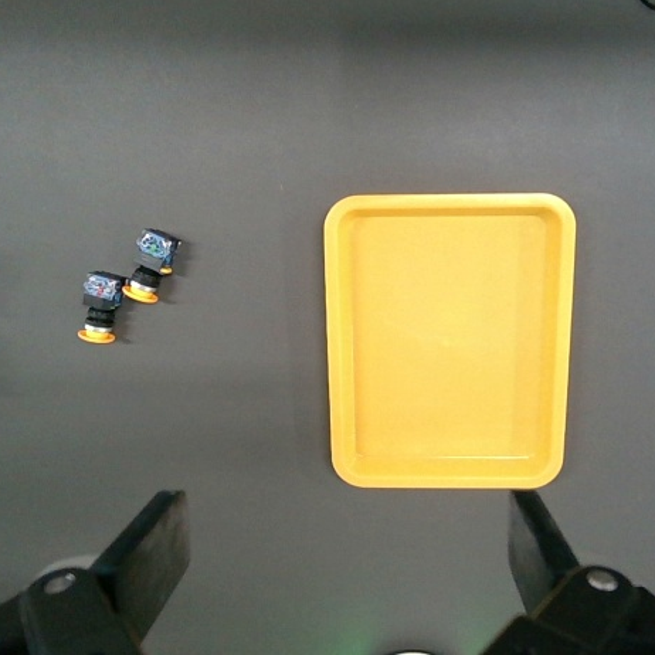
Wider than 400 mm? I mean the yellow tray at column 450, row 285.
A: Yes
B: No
B: No
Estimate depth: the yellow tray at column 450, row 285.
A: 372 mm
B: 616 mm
B: 616 mm
